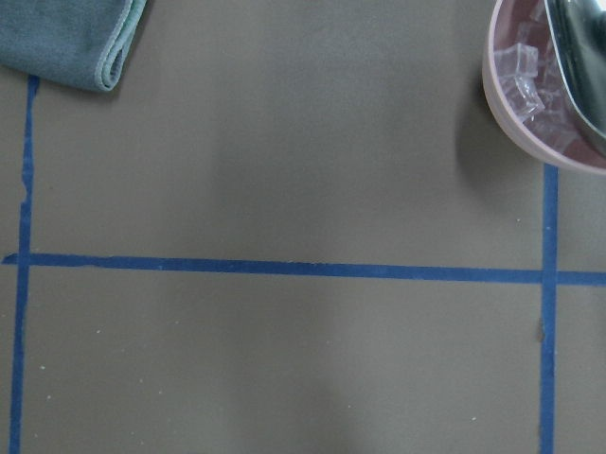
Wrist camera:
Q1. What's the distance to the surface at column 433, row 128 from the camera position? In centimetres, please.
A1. I'd say 33.3 cm.

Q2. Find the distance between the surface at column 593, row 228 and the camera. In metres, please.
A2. It's roughly 0.325 m from the lens.

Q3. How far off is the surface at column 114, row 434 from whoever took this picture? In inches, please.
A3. About 13.5 in from the camera.

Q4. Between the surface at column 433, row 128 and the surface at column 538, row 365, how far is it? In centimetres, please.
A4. Estimated: 19.5 cm.

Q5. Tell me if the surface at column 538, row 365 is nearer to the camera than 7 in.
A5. No

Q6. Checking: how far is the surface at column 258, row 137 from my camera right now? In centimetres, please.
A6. Close to 34.1 cm.

